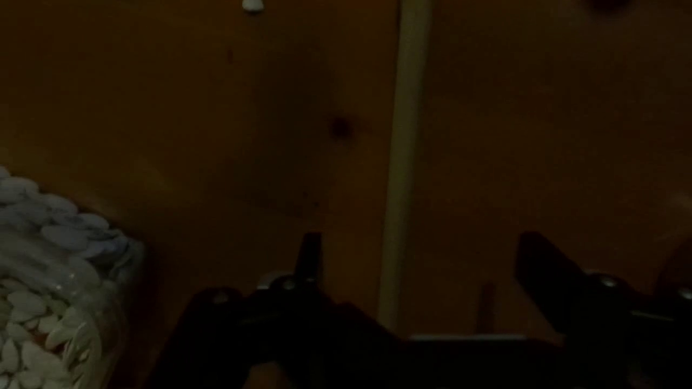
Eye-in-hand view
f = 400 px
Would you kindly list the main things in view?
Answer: In view are a brown wooden surface, a long pale stick-like rod, a clear container of pale pebble-like pieces, a small whitish object at the top edge, and dark gripper parts along the bottom.
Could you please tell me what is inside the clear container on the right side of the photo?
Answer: The clear container is on the left, holding pale, pebble-like pieces.
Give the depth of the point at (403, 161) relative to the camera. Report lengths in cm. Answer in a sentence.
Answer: It's about 18.5 cm away.
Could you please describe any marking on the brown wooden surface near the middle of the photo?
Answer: There is a small, dark, roundish spot on the brown surface, resembling a knot in wood.
